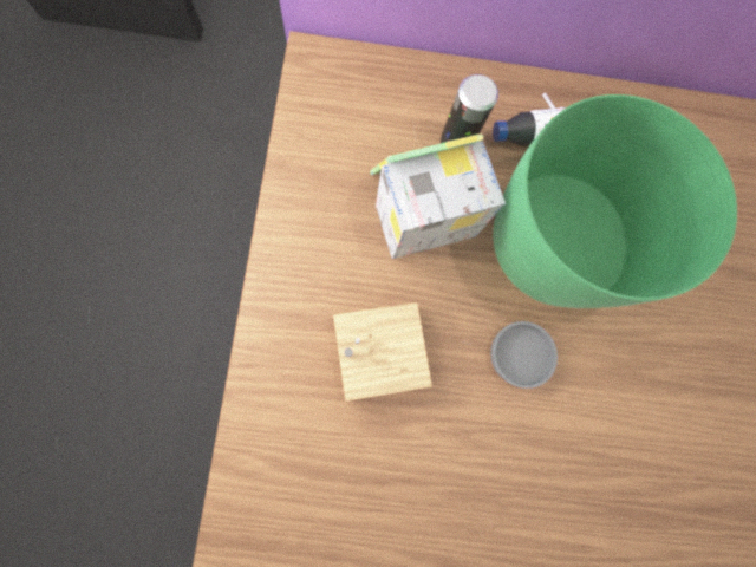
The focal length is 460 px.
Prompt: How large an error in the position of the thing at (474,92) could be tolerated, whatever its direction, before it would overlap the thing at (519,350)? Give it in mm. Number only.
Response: 272

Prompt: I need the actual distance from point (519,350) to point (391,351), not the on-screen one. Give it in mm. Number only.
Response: 191

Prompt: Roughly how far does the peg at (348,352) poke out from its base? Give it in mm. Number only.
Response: 30

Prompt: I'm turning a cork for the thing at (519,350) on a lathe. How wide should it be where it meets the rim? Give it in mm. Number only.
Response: 86

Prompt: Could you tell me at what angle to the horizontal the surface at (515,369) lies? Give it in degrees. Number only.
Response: 0

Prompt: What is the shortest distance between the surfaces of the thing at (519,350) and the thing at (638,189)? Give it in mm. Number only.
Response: 35

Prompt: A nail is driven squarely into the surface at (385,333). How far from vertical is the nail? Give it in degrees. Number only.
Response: 0

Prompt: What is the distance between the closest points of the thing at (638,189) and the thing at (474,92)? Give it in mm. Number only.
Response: 72

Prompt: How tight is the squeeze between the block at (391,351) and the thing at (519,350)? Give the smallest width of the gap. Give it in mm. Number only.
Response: 96

